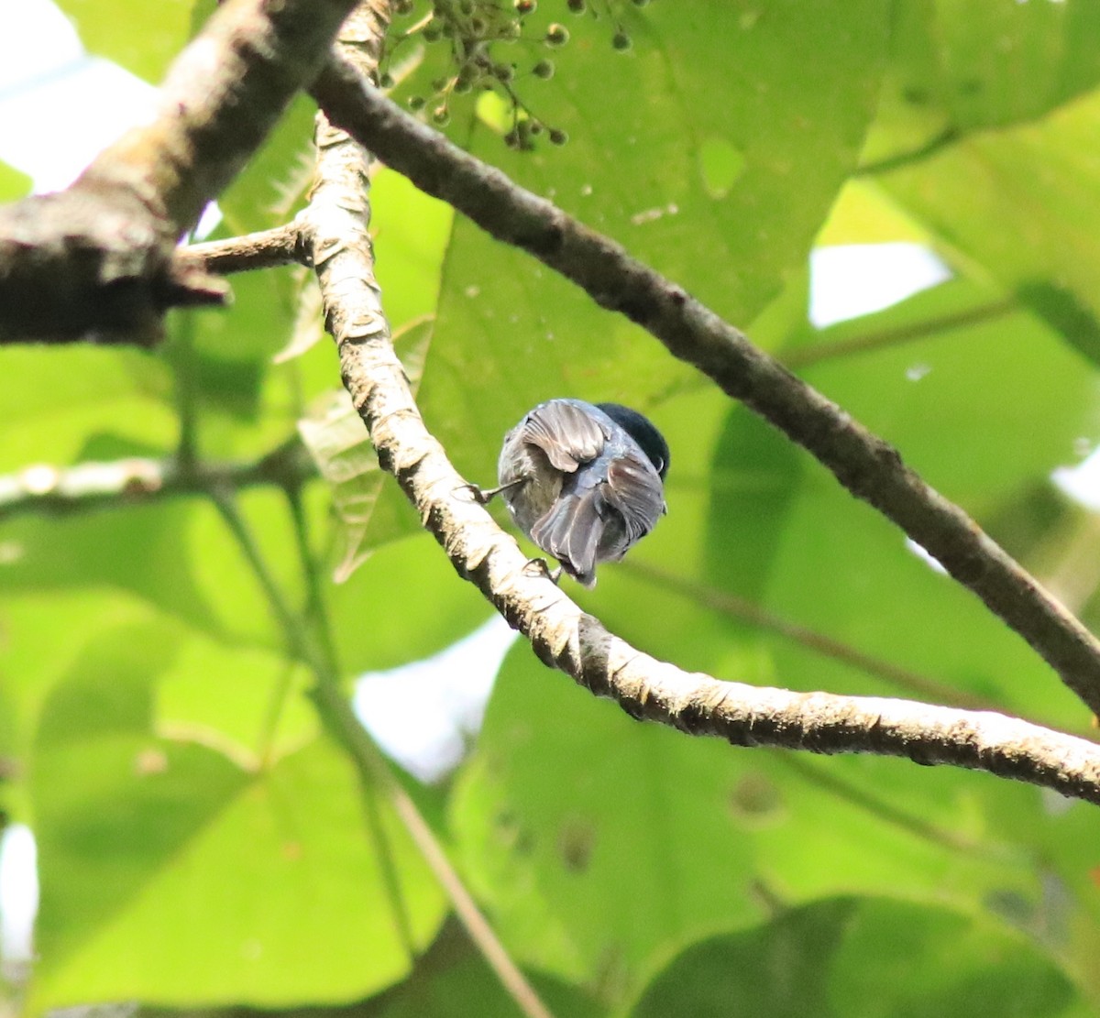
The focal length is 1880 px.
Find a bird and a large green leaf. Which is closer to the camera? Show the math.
Bird: pixel (582, 480), depth: about 65.9 cm
Large green leaf: pixel (203, 856), depth: about 76.2 cm
Comparison: 65.9 < 76.2
Answer: bird
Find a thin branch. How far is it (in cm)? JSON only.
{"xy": [325, 709], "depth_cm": 74.3}
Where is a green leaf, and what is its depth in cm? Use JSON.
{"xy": [688, 830], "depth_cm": 77.8}
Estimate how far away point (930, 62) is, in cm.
65.4
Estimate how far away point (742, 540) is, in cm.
75.0
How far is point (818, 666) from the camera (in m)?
0.749
